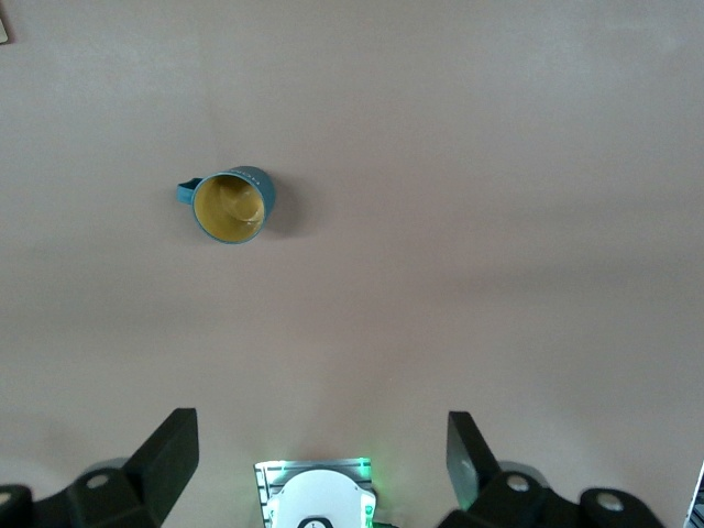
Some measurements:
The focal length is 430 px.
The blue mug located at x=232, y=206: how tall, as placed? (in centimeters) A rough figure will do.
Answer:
Its top is 9 cm up.
